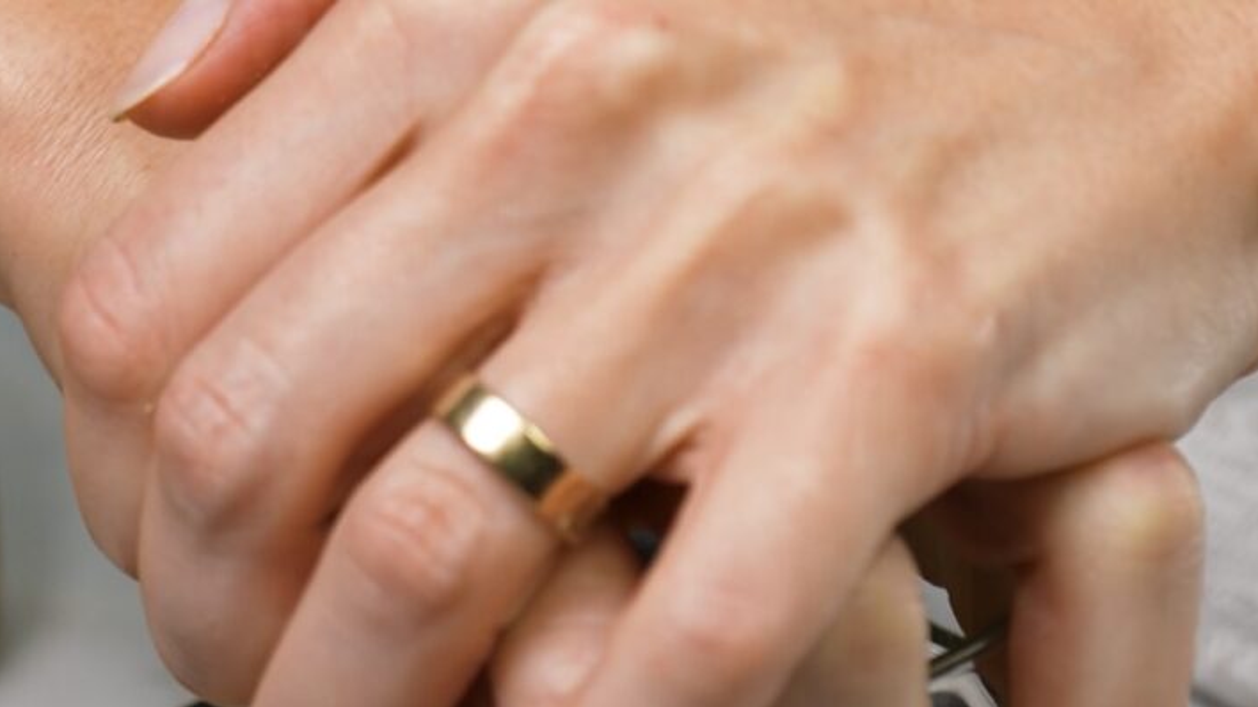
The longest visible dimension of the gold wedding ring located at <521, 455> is 2.0 cm.
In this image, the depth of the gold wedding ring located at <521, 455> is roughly 47.2 cm.
